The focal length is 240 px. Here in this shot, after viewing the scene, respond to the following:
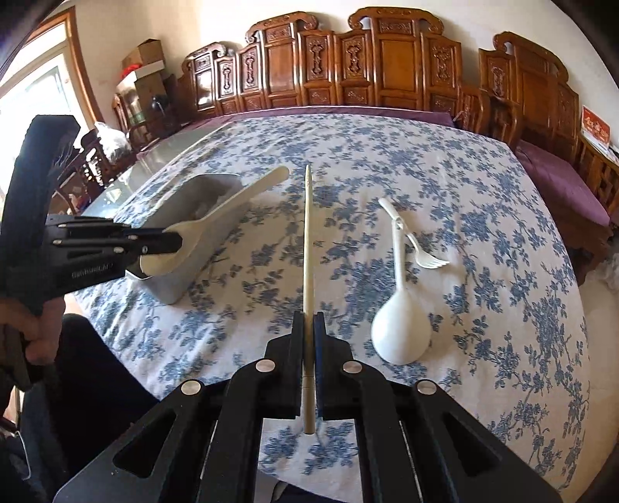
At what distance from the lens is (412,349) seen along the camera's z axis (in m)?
0.178

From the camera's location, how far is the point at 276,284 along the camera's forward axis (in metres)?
0.260

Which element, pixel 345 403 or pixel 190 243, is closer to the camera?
pixel 345 403

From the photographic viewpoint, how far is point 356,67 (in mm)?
969

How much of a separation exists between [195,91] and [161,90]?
38.5 cm

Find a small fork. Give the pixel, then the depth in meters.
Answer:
(426, 255), 0.251 meters

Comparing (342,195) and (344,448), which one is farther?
(342,195)

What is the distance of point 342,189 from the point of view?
0.360 meters

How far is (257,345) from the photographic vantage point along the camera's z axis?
8.50 inches

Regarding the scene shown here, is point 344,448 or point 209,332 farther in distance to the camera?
point 209,332

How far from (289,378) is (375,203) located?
11.79 inches

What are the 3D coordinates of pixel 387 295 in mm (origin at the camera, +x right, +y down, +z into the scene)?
(81, 34, 232)

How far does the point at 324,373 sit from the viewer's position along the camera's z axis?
77 mm

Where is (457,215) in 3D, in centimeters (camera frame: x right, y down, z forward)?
(21.5, -6.6, 29.0)

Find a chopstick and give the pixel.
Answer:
[308, 240]

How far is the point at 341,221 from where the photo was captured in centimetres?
31.1

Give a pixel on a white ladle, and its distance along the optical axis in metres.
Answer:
(400, 310), 0.195 metres

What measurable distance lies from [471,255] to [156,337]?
395 millimetres

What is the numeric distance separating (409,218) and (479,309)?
0.153 metres

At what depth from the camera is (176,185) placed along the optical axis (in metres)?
0.488

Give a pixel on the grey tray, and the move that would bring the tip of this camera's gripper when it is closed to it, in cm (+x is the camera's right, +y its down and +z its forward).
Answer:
[174, 286], offset (-16.0, -0.6, 12.2)
